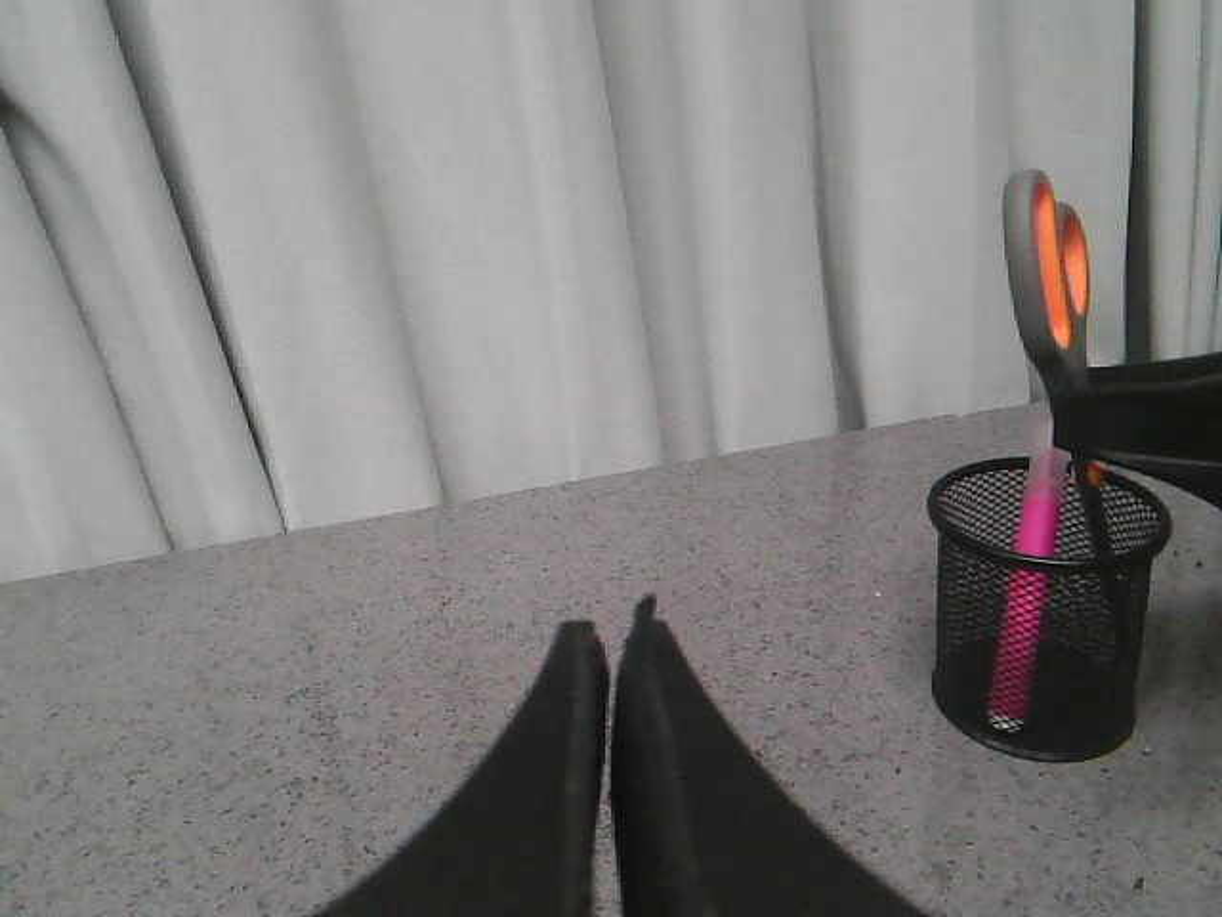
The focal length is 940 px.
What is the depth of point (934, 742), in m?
0.40
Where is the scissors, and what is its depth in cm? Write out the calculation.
Pixel: (1045, 237)
Edge pixels: (1036, 171), (1065, 393)
Size in the image = √((1065 − 1036)² + (393 − 171)²) = 224 px
Physical size ≈ 8.0 cm
Depth = focal length × physical size ÷ size in the image = 940 × 8.0 ÷ 224 = 33.6 cm
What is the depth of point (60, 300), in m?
0.56
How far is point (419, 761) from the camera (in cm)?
42.4
